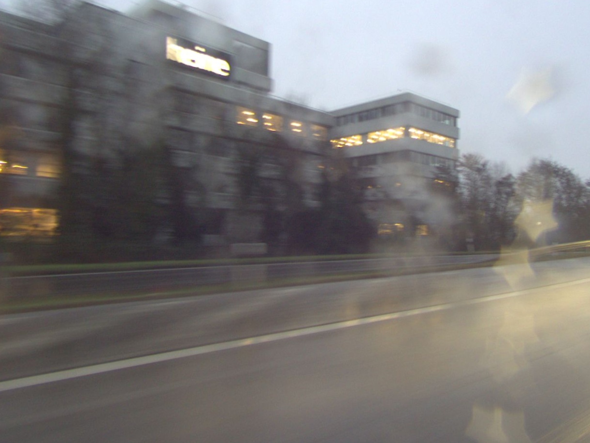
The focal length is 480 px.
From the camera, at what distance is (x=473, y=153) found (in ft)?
178

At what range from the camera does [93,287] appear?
13789 mm

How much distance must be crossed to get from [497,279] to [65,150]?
23.5 m

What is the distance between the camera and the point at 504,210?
56.8 m

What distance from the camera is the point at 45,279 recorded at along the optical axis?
15.3 meters

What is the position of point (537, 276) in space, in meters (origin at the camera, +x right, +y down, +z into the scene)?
(6.42, 1.40, 12.36)

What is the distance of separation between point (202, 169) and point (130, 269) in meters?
16.9

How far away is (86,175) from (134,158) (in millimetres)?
7043

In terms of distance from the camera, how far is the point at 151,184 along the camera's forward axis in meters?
26.1

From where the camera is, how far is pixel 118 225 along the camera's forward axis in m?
27.3

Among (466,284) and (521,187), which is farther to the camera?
(521,187)

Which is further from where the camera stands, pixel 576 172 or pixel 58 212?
pixel 576 172

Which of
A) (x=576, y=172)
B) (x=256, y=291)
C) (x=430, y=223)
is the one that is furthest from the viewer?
(x=576, y=172)

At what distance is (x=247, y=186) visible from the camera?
96.8 feet

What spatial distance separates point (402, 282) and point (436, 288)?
1.06 meters

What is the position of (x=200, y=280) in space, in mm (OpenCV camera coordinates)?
(-3063, 1838, 15858)

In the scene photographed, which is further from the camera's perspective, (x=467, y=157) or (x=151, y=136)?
(x=467, y=157)

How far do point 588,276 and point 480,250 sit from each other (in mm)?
30224

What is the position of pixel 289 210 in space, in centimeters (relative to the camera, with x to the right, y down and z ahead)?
(-30, -70, 3168)

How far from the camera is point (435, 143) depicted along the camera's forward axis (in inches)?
2810

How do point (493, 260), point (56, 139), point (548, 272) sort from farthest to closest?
point (56, 139) → point (493, 260) → point (548, 272)

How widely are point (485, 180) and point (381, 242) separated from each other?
23.1m

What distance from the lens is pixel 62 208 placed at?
22682 mm
